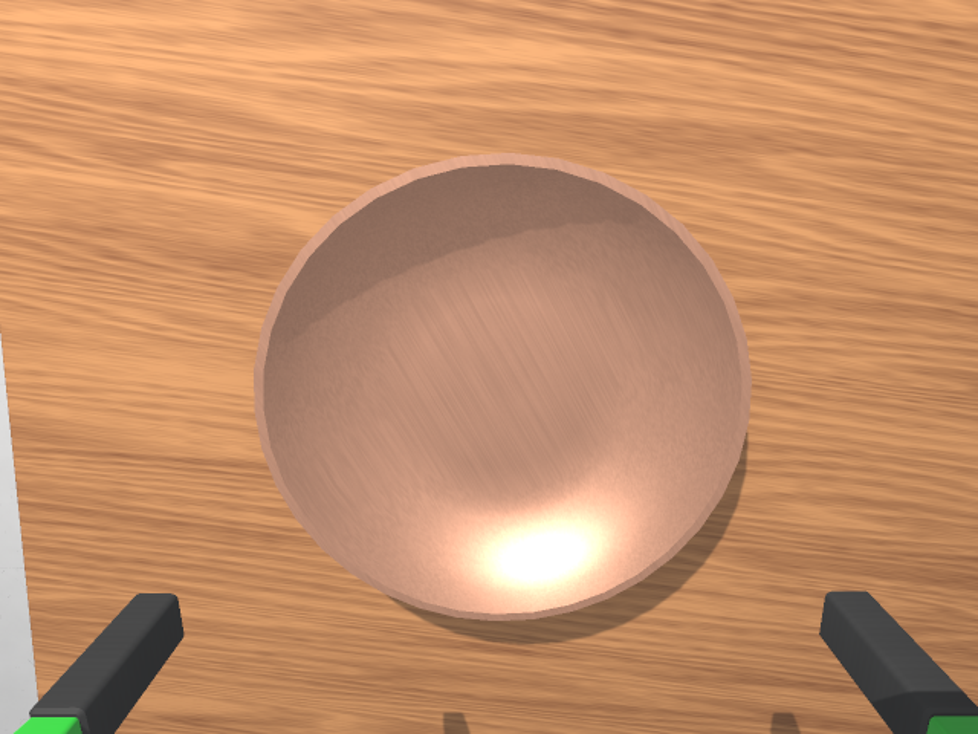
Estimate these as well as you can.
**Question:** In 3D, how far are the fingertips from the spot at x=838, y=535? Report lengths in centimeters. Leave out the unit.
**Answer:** 19.4

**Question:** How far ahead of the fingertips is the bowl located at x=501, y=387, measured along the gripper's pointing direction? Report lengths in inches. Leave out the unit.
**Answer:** 4.7

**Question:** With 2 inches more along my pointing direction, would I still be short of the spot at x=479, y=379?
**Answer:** yep

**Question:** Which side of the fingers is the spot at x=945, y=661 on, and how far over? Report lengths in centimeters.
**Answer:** 19.1 right

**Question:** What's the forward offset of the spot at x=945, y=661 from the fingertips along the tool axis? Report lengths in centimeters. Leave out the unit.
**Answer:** 12.8

